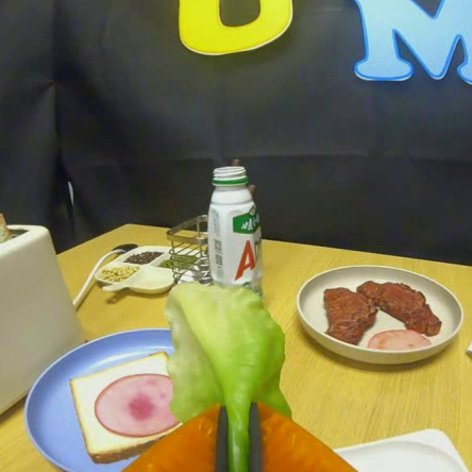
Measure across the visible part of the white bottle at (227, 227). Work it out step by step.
Physical span ~ 6.2 cm
Edge pixels: (206, 227), (260, 227)
Apparent span = 260 - 206 = 54 px
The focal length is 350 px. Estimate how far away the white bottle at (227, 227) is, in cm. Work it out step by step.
Distance = focal length * physical span / apparent span = 350 * 6.2 / 54 = 40.2 cm
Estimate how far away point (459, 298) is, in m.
0.44
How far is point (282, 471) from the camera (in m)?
0.09
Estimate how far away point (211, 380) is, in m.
0.15
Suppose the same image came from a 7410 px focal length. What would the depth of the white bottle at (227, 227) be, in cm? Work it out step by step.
Distance = focal length * physical span / apparent span = 7410 * 6.2 / 54 = 850.8 cm
